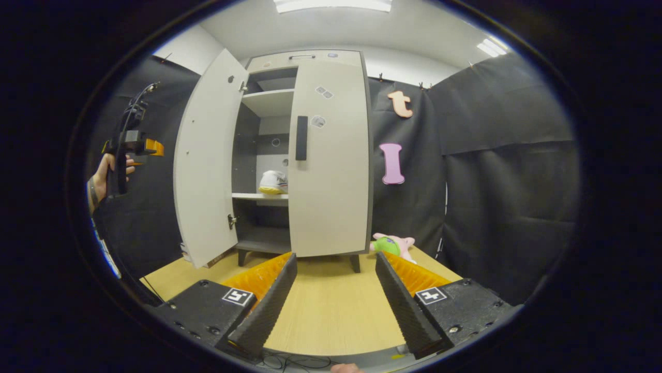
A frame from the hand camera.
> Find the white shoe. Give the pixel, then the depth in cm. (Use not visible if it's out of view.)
(273, 183), 48.6 cm
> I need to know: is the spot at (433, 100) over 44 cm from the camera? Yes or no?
Yes.
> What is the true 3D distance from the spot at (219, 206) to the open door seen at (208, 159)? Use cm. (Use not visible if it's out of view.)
17.7 cm.
